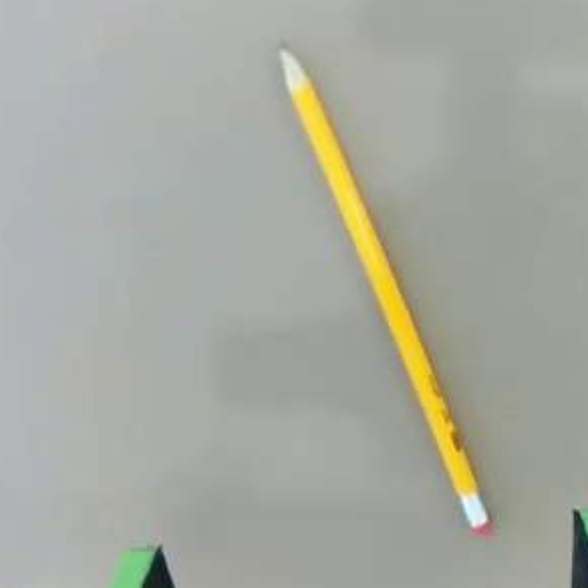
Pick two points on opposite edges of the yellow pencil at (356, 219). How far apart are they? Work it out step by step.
Physical size ≈ 18.6 cm
Opposite edges: (285, 48), (487, 533)
Size in the image = √((487 - 285)² + (533 - 48)²) = 525 px
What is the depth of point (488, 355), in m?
0.247
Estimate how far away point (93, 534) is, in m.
0.311
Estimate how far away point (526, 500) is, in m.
0.259
